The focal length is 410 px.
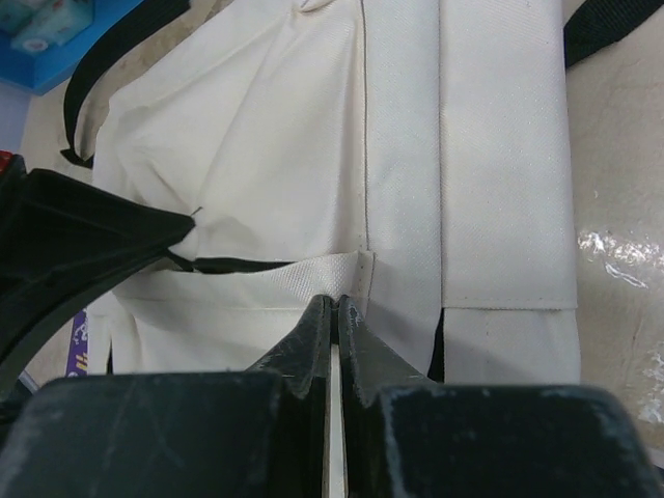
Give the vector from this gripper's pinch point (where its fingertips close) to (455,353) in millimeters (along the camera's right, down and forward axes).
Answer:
(49, 22, 19)

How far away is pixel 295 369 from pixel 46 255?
0.162m

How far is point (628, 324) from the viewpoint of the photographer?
0.183 meters

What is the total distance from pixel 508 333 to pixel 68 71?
56.2 cm

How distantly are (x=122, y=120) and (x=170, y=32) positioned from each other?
0.155 meters

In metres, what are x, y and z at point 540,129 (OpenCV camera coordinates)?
(0.080, -0.051, 0.163)

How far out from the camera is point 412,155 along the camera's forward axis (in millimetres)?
175

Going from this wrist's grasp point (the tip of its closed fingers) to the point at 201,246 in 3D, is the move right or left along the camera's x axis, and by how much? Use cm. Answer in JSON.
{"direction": "left", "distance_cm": 7.5}

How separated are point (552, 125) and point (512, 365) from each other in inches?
3.85

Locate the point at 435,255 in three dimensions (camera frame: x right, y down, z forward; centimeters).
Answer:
(3.9, 0.0, 16.9)

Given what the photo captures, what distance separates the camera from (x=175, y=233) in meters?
0.227

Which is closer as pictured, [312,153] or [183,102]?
[312,153]

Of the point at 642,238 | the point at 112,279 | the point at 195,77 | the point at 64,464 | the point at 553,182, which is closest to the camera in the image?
the point at 64,464

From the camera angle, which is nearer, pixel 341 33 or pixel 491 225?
pixel 491 225

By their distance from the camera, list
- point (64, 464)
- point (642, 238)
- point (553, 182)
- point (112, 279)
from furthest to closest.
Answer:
point (112, 279), point (642, 238), point (553, 182), point (64, 464)

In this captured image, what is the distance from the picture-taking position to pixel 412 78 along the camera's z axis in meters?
0.180

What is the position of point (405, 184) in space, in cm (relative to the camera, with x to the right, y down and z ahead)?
(2.8, -3.0, 17.4)

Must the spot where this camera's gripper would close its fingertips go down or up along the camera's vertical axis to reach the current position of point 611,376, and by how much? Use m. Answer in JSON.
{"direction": "down", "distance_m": 0.037}

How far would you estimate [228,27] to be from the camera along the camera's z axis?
245 millimetres

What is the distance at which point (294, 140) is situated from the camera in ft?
0.654

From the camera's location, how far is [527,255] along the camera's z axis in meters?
0.159

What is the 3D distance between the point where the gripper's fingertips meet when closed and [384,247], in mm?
37

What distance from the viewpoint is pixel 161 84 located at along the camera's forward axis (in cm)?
26.6

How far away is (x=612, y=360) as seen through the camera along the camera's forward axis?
0.607ft

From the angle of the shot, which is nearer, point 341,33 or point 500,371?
point 500,371

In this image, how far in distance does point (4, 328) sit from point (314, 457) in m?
0.162

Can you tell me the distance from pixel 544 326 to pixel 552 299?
0.011m
